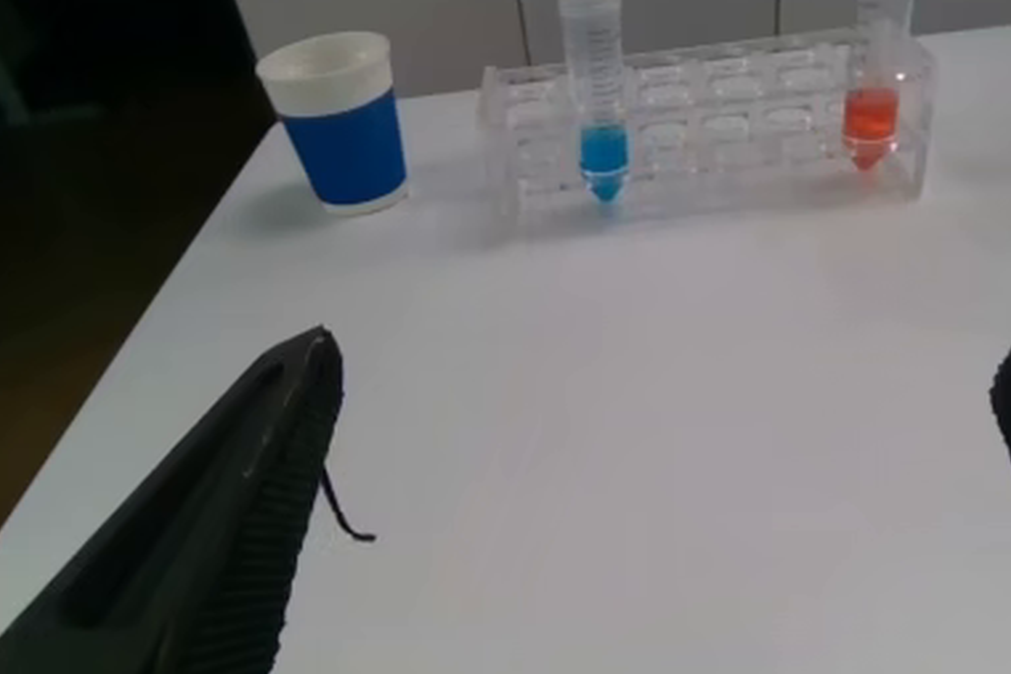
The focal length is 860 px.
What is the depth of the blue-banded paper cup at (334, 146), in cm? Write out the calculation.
Real span ≈ 10.8 cm
Opposite edges: (320, 38), (344, 214)
Span in pixels = √((344 - 320)² + (214 - 38)²) = 178 px
Depth = focal length · real span / span in pixels = 860 · 10.8 / 178 = 52.2 cm
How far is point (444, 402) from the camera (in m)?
0.39
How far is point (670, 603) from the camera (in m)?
0.29
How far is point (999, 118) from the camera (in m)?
0.53
